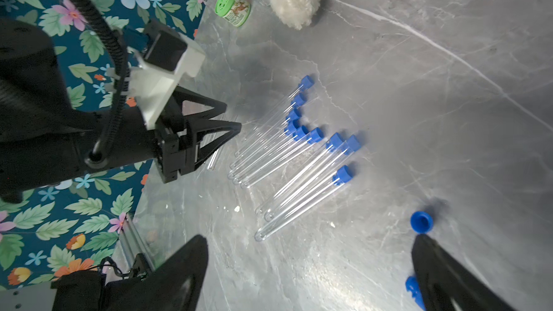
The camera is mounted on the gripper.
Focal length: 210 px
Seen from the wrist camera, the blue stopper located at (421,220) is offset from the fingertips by 0.094 metres to the right.
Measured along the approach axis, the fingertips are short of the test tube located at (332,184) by 0.120 metres.
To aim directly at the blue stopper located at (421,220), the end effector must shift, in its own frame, down.
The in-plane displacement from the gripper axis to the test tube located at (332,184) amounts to 0.031 metres to the right and 0.070 metres down.
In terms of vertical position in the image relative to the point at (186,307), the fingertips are further up.
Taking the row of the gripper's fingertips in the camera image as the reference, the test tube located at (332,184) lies above it.
